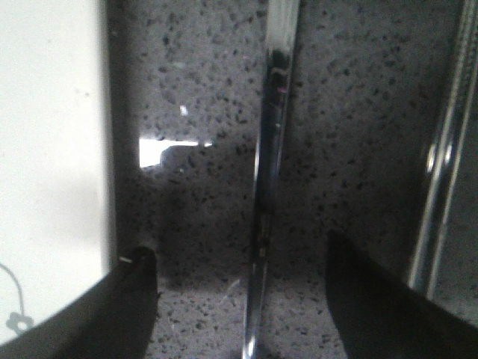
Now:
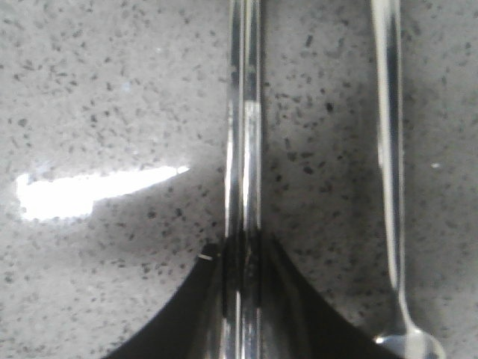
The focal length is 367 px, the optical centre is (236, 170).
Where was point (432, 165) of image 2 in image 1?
out of view
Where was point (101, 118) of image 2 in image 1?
[326, 208]
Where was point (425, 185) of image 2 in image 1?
out of view
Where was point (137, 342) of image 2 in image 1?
on the gripper
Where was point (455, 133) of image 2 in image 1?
out of view
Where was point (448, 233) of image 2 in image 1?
out of view
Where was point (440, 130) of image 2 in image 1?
out of view
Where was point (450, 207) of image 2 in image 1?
out of view
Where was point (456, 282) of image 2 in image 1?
out of view
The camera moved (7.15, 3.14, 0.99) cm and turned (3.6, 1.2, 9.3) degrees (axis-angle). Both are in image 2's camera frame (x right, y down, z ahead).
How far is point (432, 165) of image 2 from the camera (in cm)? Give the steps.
In image 1: out of view, so can't triangulate
Estimated depth ≈ 11.8 cm
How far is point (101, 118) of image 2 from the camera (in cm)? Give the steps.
In image 1: (326, 208)
Lens distortion: small
Corrected for the turn = (326, 208) rotated by (-3.6, -1.2, -9.3) degrees = (325, 217)
Parallax in x = 325 − 101 = 224 px
Pixels from centre = 325 − 236 = 89 px
Depth = (focal length × move right − pixels from centre × move ahead) ÷ parallax = (367 × 7.15 − 89 × 0.99) ÷ 224 = (2624.05 − 88.11) ÷ 224 = 2535.94 ÷ 224 = 11.3 cm
